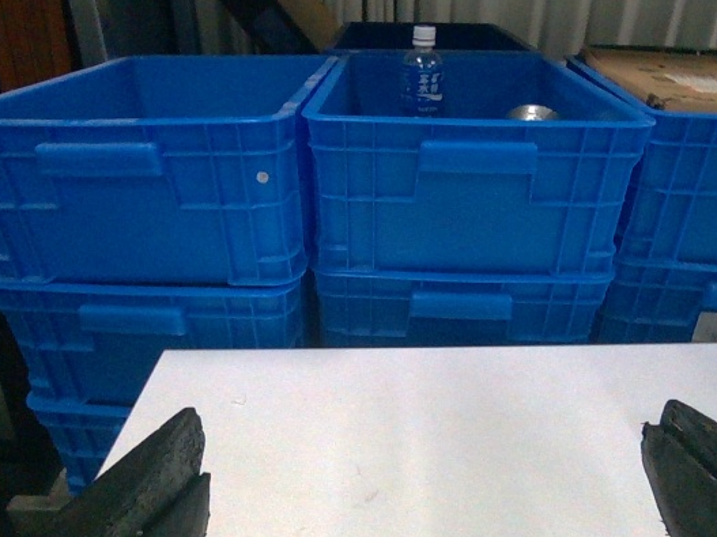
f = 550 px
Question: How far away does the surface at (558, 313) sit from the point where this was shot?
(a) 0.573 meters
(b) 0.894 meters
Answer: (a)

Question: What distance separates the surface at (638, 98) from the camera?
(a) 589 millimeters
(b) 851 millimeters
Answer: (a)

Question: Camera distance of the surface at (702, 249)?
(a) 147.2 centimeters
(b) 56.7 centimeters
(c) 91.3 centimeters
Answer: (b)

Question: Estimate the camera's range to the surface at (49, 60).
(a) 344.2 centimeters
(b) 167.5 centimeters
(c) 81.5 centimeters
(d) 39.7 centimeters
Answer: (c)

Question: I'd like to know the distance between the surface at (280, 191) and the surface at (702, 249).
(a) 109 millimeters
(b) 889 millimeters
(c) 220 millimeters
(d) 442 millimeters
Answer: (d)

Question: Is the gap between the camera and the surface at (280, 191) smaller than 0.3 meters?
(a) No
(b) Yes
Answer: (a)

